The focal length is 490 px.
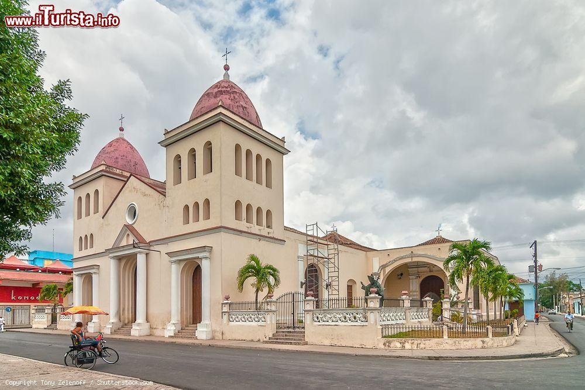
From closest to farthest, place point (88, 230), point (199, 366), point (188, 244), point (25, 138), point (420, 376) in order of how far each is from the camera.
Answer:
point (25, 138) < point (420, 376) < point (199, 366) < point (188, 244) < point (88, 230)

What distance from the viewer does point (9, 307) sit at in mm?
41188

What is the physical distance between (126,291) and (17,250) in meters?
22.3

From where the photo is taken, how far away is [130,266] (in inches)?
1223

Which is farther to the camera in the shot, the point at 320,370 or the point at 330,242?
the point at 330,242

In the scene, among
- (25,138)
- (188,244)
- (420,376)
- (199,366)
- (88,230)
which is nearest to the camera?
(25,138)

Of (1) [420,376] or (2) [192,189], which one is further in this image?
(2) [192,189]

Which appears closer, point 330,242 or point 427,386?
point 427,386

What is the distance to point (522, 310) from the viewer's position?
150 feet

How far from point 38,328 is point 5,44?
112 ft

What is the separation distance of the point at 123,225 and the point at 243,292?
1006 centimetres

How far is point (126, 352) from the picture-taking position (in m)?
17.7

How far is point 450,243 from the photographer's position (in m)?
33.8

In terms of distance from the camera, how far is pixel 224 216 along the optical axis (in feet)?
81.0

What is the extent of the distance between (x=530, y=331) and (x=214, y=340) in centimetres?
1944

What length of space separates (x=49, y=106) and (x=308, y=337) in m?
14.2

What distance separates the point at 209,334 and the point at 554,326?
28096 millimetres

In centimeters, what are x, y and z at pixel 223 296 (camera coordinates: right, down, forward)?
(-336, 491, 2392)

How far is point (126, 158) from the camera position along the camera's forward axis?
115ft

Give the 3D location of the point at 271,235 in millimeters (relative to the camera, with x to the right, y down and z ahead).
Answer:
(-1179, 2292, 28016)

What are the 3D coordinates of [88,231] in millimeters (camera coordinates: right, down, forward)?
(-14126, 2546, 34094)

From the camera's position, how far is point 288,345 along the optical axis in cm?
1995

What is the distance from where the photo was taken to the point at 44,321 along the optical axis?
3728cm
